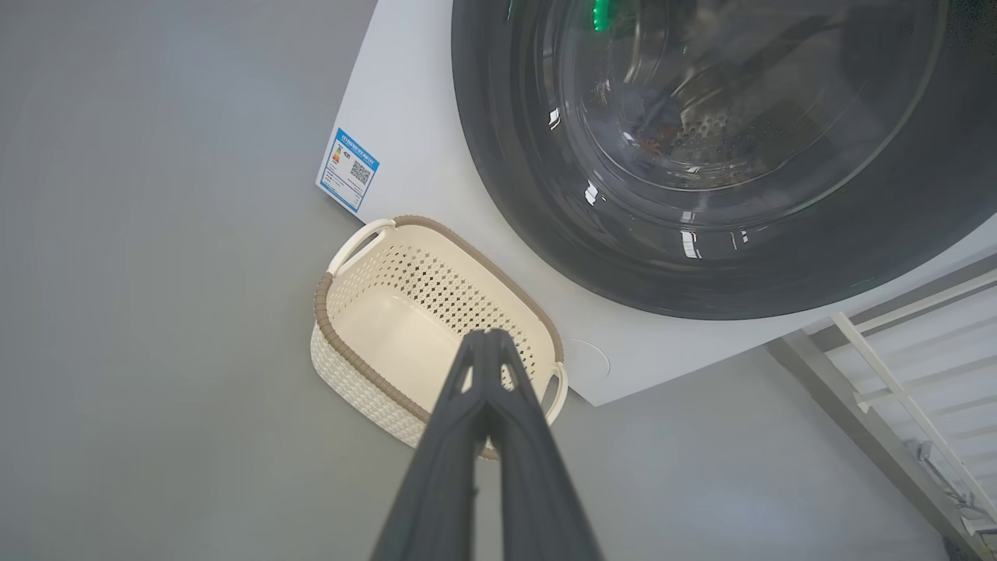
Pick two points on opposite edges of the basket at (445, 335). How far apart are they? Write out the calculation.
True size: about 24.1 cm
Opposite edges: (375, 423), (498, 269)
Apparent size = sqrt((498 - 375)^2 + (423 - 269)^2) = 197 px
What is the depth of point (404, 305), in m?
0.56
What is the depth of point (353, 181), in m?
0.53
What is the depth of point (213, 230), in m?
0.46
